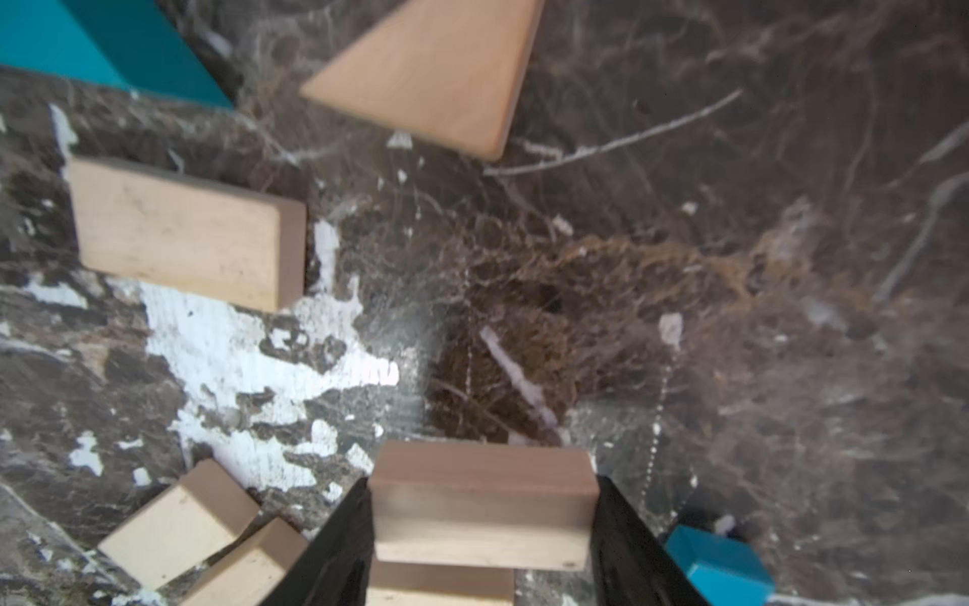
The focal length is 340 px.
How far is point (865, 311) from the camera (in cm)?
9.9
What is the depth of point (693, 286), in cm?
10.2
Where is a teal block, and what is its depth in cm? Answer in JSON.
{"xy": [112, 43], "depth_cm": 7.2}
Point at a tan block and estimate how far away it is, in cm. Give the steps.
Location: (193, 520)
Edges: (156, 498), (204, 559)
Size in the image = √((204 - 156)² + (559 - 498)²) = 78 px
Real size ≈ 3.0 cm
Depth = focal length × real size / size in the image = 340 × 3.0 / 78 = 13.1 cm
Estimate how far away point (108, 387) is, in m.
0.13
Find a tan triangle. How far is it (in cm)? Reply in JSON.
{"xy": [429, 77], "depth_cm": 6.5}
